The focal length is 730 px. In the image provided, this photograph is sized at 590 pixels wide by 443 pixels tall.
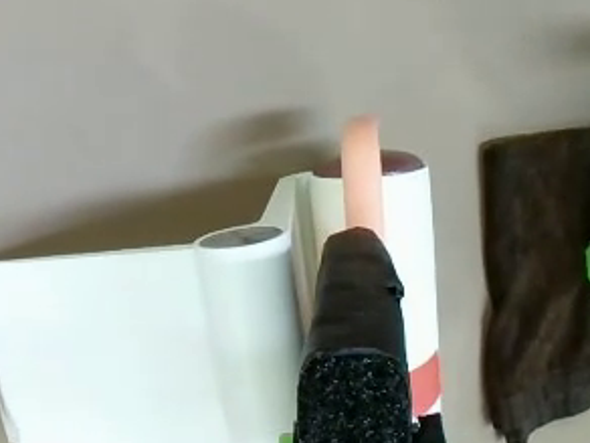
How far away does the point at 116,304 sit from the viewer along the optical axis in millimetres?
212

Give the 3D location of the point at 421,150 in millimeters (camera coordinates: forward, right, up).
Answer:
(332, 58, 32)

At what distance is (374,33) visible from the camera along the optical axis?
31.0 centimetres

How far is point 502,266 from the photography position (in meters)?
0.365

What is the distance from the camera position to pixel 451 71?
0.339 meters

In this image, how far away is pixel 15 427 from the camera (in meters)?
0.234

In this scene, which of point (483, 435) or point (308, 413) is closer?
point (308, 413)

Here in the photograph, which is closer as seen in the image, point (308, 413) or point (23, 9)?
point (308, 413)

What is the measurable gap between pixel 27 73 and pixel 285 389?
0.438 ft

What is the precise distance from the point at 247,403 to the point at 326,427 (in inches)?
3.23

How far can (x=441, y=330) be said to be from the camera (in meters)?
0.352

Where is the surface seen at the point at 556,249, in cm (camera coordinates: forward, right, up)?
(38.4, 14.3, -1.5)

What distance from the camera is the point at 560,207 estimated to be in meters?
0.384

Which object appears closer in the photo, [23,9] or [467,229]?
[23,9]

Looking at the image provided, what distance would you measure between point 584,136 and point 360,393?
327 mm

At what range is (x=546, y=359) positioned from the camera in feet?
1.265

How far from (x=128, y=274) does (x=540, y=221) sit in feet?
0.797

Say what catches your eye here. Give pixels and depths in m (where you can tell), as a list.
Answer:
- cloth (562, 268): 0.388 m
- roller (405, 249)
